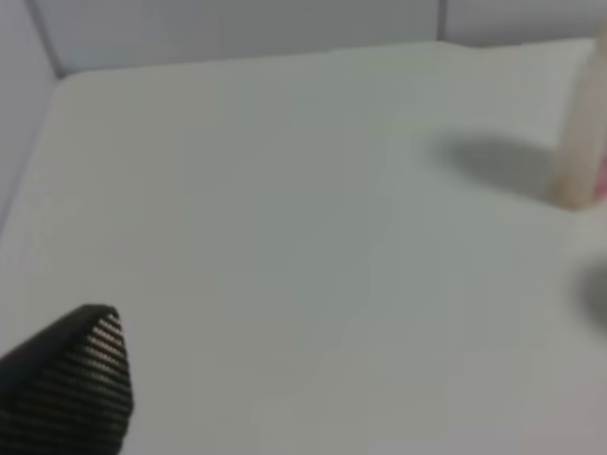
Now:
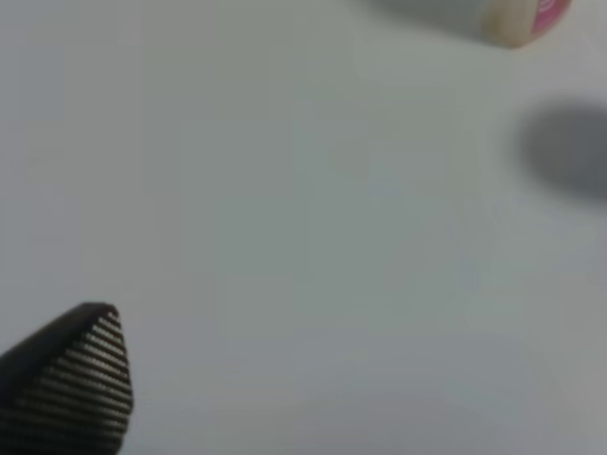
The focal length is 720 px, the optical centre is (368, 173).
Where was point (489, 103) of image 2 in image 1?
[553, 256]
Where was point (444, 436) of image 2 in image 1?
out of view
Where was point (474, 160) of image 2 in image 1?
[538, 302]
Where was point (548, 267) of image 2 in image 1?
[597, 397]
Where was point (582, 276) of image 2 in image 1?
out of view
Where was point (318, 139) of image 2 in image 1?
[411, 274]
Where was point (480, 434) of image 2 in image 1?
out of view
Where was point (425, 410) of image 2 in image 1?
out of view
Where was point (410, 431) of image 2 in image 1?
out of view
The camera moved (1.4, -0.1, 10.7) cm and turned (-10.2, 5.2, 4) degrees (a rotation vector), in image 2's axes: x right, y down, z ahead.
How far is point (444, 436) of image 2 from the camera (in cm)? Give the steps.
In image 1: out of view, so can't triangulate
Estimated depth ≈ 30.9 cm
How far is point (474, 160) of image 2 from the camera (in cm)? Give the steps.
In image 1: (538, 302)
Lens distortion: small
Corrected for the turn = (538, 302) rotated by (10.2, -5.2, -4) degrees = (472, 162)
Shift in x = 472 - 474 = -2 px, too small to triangulate
Estimated depth ≈ 40.7 cm
